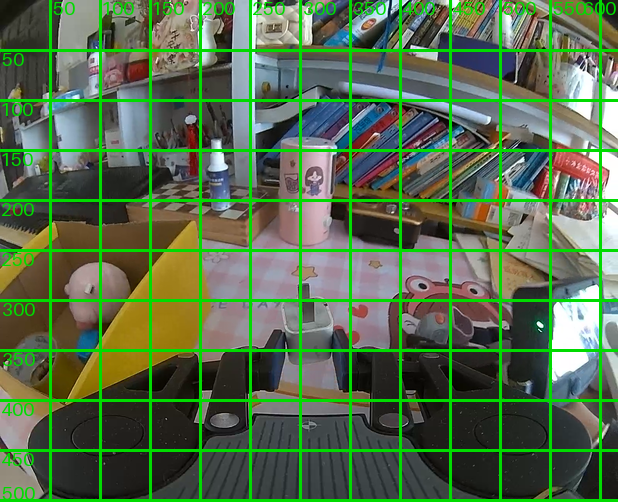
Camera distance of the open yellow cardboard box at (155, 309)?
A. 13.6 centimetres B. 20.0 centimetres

B

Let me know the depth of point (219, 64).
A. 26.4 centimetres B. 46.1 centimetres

B

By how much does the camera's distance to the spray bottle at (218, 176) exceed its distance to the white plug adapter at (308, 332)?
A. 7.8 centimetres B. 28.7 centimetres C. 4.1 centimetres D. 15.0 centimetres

B

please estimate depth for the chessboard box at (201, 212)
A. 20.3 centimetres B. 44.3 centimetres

B

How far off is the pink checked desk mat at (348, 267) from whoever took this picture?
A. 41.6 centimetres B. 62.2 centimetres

A

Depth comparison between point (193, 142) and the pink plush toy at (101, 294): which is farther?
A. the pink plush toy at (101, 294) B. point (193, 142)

B

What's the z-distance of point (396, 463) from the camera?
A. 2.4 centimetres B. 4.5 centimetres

B

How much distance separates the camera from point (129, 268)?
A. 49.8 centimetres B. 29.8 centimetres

B

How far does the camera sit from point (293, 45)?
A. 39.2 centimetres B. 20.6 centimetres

A

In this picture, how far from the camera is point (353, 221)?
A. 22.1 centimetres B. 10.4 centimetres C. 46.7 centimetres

C

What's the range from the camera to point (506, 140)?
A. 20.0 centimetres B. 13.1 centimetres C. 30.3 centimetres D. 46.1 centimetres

D

